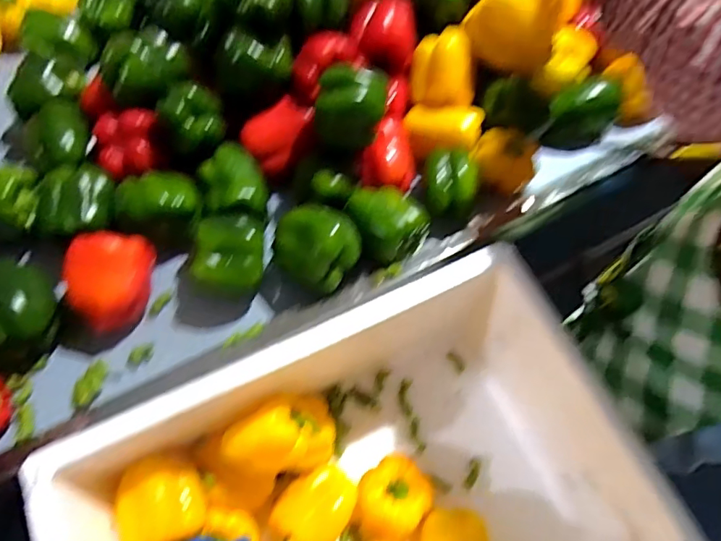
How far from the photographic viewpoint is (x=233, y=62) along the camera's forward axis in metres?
0.58

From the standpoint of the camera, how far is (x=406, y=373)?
2.444 ft

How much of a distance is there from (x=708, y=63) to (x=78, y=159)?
623 millimetres

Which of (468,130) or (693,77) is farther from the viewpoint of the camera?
(468,130)

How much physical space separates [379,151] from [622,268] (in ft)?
1.10

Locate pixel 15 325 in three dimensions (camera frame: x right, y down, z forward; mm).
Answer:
(-341, 55, 506)

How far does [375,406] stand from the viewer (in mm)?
714

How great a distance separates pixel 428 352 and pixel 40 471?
1.604 feet

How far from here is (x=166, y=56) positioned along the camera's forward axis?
0.58 meters

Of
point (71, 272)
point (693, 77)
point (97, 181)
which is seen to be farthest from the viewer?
point (97, 181)

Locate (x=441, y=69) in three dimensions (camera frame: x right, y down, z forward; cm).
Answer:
(9.9, -24.4, 62.3)

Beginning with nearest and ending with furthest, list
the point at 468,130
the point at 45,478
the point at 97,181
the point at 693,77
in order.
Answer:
1. the point at 693,77
2. the point at 45,478
3. the point at 97,181
4. the point at 468,130

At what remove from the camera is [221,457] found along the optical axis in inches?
22.51

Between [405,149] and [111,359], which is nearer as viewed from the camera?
[111,359]

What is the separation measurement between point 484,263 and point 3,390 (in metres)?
0.52

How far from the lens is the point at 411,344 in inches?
29.32

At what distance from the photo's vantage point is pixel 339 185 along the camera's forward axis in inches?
23.23

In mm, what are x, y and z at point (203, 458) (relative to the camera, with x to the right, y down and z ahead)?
(-177, 212, 578)

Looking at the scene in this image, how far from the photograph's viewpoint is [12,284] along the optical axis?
515 millimetres

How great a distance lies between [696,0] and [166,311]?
562 mm

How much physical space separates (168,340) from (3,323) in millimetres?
155

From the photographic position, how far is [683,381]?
518 mm

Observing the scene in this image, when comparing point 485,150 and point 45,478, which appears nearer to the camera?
point 45,478
